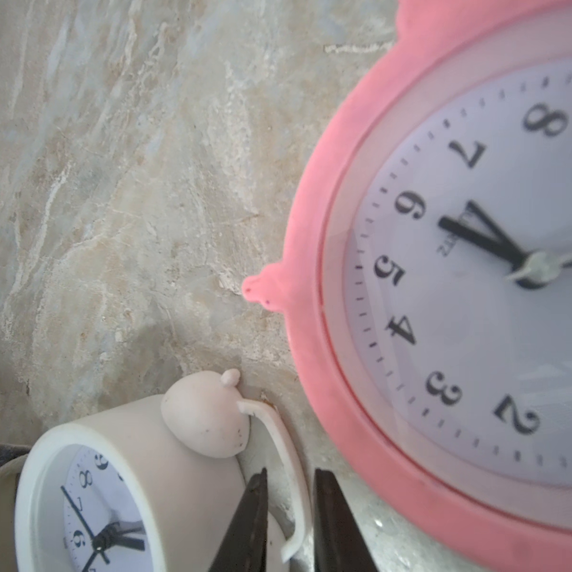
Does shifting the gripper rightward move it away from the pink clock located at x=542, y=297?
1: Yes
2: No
2

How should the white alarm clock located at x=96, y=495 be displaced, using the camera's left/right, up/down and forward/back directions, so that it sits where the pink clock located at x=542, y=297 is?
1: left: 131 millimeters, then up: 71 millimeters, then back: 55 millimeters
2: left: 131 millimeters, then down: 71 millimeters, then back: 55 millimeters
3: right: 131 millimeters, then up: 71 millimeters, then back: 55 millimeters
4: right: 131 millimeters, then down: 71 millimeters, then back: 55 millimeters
3

